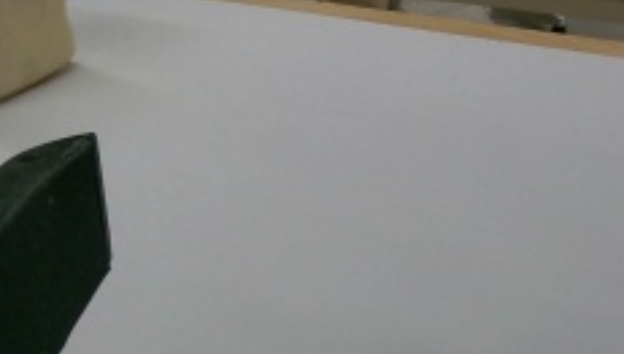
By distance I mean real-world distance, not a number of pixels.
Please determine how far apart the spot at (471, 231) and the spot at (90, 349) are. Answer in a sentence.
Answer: The straight-line distance between the spot at (471, 231) and the spot at (90, 349) is 14.1 cm.
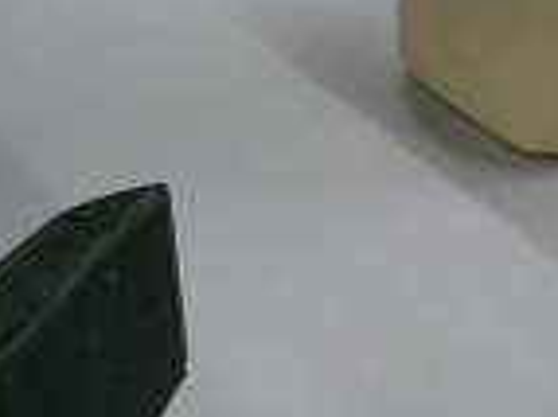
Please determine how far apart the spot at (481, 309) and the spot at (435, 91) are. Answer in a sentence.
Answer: The straight-line distance between the spot at (481, 309) and the spot at (435, 91) is 8.7 cm.
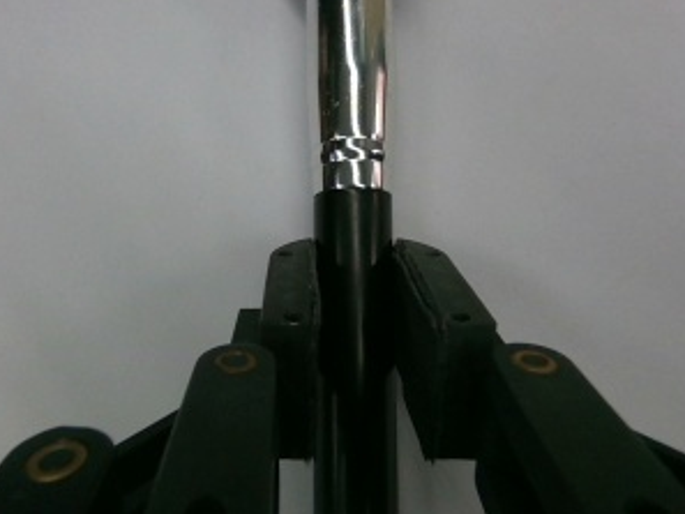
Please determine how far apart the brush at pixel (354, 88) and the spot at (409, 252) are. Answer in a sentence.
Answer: The straight-line distance between the brush at pixel (354, 88) and the spot at (409, 252) is 3.0 cm.
